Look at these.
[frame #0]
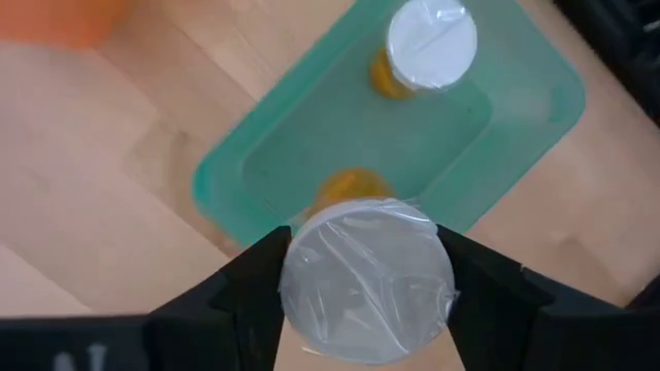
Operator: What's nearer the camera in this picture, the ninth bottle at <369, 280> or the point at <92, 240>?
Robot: ninth bottle at <369, 280>
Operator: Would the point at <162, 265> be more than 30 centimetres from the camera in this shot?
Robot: No.
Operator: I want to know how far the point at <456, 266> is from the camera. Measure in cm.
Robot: 8.5
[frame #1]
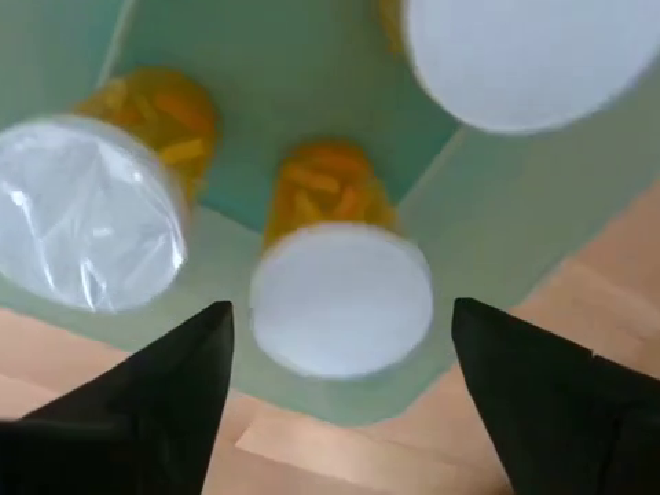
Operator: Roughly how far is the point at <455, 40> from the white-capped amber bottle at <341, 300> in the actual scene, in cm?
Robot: 5.9
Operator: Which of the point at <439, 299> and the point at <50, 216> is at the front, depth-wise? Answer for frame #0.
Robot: point at <439, 299>
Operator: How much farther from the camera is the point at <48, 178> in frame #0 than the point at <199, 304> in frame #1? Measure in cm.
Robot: 3.0
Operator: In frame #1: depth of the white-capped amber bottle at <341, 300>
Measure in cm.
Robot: 10.7
